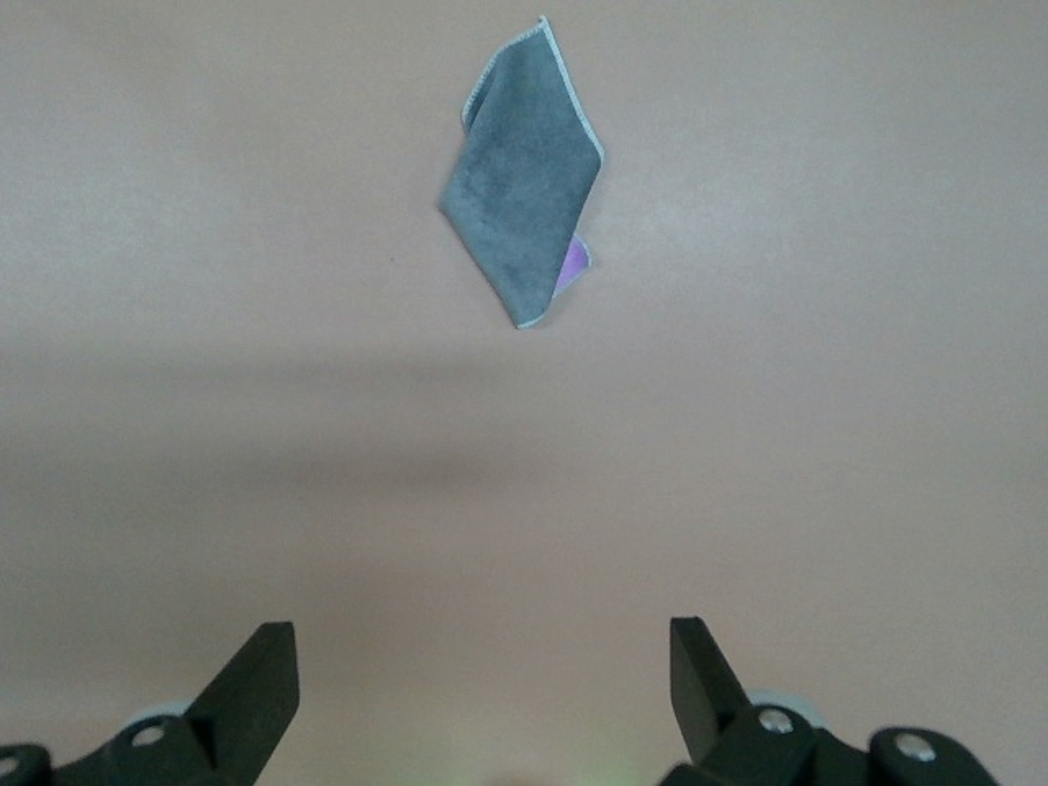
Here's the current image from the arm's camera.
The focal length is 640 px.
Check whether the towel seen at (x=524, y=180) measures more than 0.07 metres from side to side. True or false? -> true
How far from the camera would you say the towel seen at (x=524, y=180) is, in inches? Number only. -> 22.5
